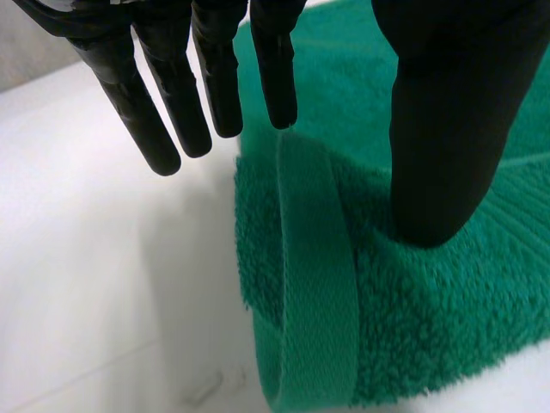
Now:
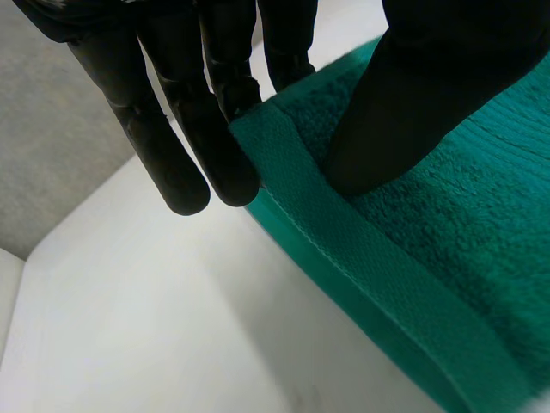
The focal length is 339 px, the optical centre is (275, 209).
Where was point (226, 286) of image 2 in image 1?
[180, 211]
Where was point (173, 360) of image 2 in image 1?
[87, 273]
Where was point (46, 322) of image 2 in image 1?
out of view
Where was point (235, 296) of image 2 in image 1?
[186, 225]
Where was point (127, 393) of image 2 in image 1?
[20, 292]
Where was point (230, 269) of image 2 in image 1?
[192, 194]
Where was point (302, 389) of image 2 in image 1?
[228, 359]
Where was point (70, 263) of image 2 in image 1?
[15, 129]
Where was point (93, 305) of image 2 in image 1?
[22, 181]
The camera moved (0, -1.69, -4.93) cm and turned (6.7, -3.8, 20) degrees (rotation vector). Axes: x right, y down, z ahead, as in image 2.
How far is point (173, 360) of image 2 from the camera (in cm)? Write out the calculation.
Match in image 1: (87, 273)
Lens distortion: small
With the camera's turn undone = (87, 273) rotated by (-6.7, 3.8, -20) degrees = (148, 370)
Parallax in x = 148 - 173 = -25 px
Pixels from centre = 148 - 275 = -127 px
Depth = (focal length × move right - pixels from centre × move ahead) / parallax = (339 × 0 - (-127) × (-4.93)) / (-25) = (0 - 626.11) / (-25) = -626.11 / (-25) = 25.0 cm
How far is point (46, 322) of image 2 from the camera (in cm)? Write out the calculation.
Match in image 1: out of view, so can't triangulate
Estimated depth ≈ 39.2 cm
